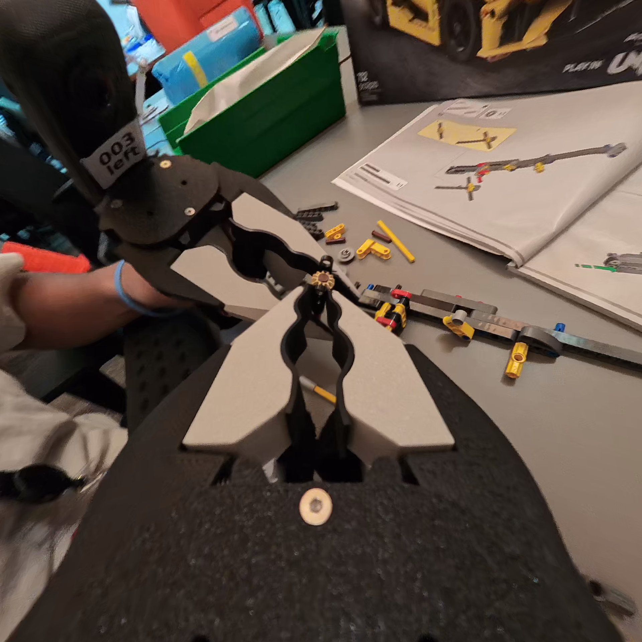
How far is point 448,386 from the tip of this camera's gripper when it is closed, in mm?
90

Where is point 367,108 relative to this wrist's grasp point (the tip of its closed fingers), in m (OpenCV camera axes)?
(0.080, -0.343, 0.302)

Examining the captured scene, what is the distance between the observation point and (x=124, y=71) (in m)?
0.120

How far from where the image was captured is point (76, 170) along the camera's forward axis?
0.140 metres

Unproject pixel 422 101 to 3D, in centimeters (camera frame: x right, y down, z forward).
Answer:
(15.1, -32.7, 40.0)

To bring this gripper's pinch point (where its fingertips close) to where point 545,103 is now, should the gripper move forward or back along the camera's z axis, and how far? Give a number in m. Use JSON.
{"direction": "forward", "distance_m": 0.129}

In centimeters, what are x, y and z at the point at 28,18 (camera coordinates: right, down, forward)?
(-9.5, -9.8, 8.8)

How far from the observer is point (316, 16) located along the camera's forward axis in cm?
270.4

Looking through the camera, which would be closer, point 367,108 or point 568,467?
point 568,467

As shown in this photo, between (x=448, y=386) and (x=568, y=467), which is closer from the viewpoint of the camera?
(x=448, y=386)

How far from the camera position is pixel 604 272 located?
185 mm

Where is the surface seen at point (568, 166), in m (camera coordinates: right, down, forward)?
(0.206, -0.128, 0.224)

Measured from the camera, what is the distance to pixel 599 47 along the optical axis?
26.6cm

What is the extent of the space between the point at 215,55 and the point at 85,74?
3.698 feet

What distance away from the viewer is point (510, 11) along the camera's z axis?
0.283 meters

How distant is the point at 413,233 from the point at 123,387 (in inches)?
21.52

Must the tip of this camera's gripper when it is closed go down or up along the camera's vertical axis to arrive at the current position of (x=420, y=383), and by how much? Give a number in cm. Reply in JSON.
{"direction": "down", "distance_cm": 3.4}

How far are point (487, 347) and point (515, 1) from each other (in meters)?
0.368

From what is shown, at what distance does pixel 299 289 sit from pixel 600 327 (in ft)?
0.643

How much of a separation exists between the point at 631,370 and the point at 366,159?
0.349m

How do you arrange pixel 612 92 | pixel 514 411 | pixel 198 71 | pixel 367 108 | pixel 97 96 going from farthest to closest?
pixel 198 71
pixel 367 108
pixel 612 92
pixel 514 411
pixel 97 96

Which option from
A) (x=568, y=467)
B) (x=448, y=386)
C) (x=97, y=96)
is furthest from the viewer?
(x=568, y=467)

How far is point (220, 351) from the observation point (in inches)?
3.65

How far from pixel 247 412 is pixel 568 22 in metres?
0.458

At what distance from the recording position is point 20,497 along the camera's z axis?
18.5cm

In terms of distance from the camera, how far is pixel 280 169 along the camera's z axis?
0.447 m

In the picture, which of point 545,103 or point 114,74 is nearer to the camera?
point 114,74
